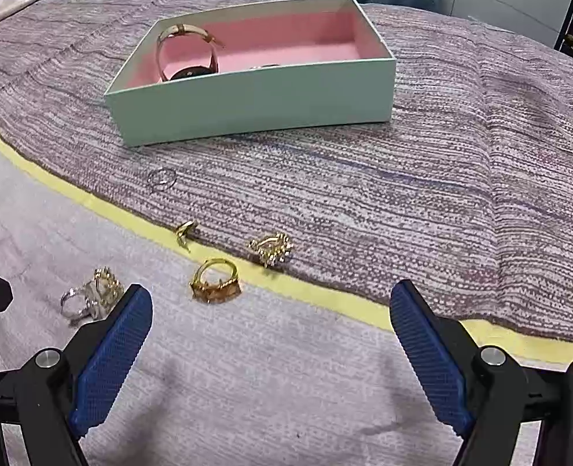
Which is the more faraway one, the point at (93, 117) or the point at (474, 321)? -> The point at (93, 117) is more distant.
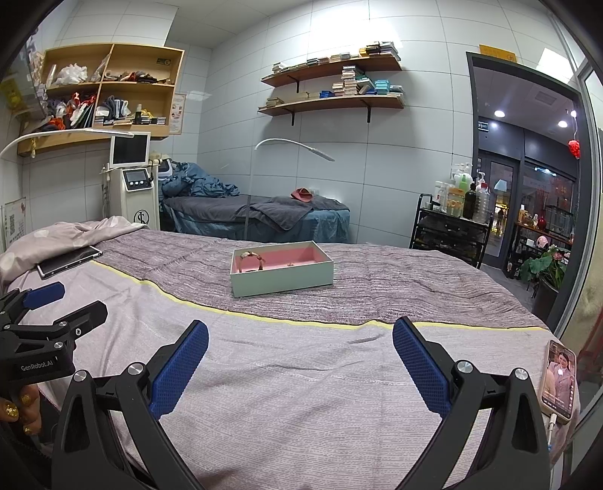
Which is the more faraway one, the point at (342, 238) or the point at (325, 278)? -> The point at (342, 238) is more distant.
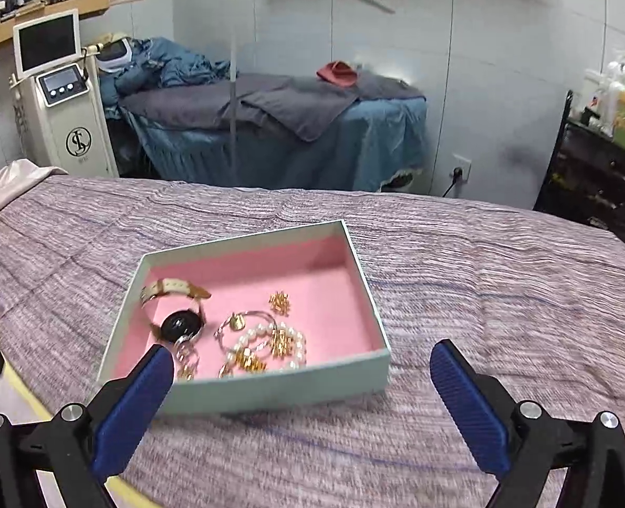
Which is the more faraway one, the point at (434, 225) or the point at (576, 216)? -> The point at (576, 216) is more distant.
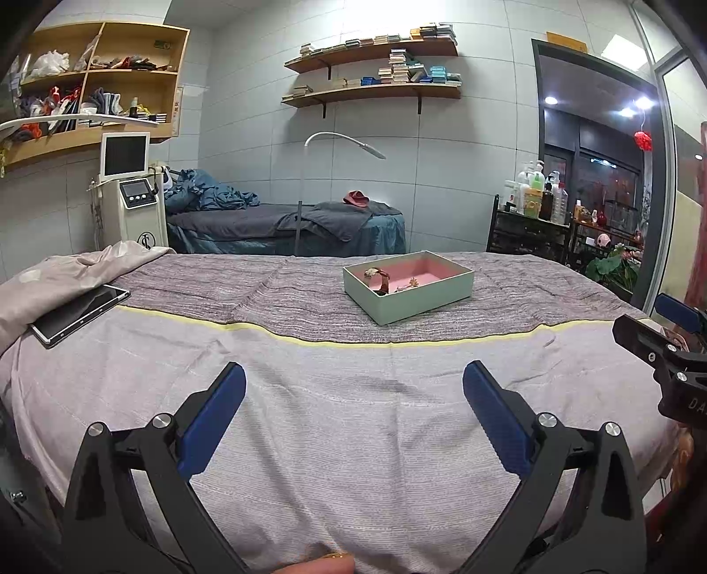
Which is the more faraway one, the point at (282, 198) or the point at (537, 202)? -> The point at (282, 198) is more distant.
